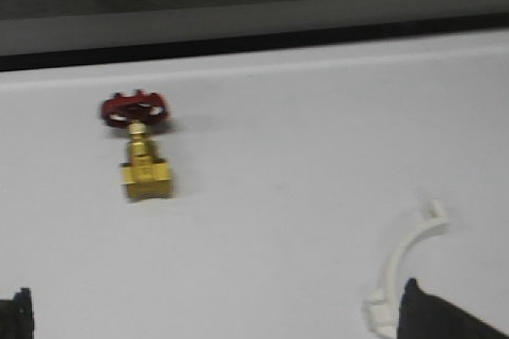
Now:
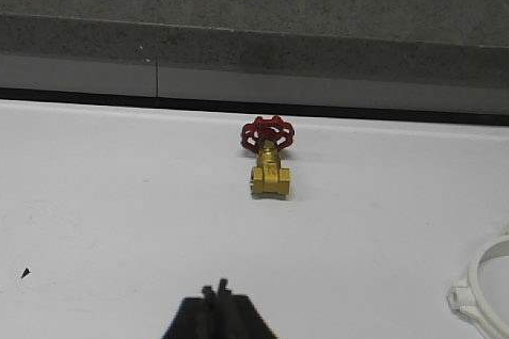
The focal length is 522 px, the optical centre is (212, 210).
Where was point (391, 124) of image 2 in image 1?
[295, 53]
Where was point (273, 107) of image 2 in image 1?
[142, 49]
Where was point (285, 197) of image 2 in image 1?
[168, 195]
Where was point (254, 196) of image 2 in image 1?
[129, 199]
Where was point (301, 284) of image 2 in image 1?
[192, 324]
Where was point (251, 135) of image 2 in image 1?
[113, 115]
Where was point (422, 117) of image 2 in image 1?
[333, 38]
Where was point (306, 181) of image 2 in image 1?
[193, 164]
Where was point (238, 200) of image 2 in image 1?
[109, 206]
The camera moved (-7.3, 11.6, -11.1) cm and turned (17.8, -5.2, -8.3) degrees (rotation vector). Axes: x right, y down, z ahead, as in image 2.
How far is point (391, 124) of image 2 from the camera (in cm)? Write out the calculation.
In image 1: (295, 53)
Lens distortion: small
Without the rotation = (295, 53) rotated by (-17.8, 5.2, 8.3) degrees = (350, 234)
Shift in y = 234 - 124 = 110 px
Pixels from centre = 234 - 210 = 24 px
Depth = (focal length · move down - pixels from centre · move ahead) / shift = (522 · 11.6 - 24 · (-11.1)) / 110 = (6055.2 - (-266.4)) / 110 = 6321.6 / 110 = 57.5 cm
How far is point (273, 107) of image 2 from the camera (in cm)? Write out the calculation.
In image 1: (142, 49)
Lens distortion: small
Without the rotation = (142, 49) rotated by (-17.8, 5.2, 8.3) degrees = (203, 212)
Shift in y = 212 - 107 = 105 px
Pixels from centre = 212 - 210 = 2 px
Depth = (focal length · move down - pixels from centre · move ahead) / shift = (522 · 11.6 - 2 · (-11.1)) / 105 = (6055.2 - (-22.2)) / 105 = 6077.4 / 105 = 57.9 cm
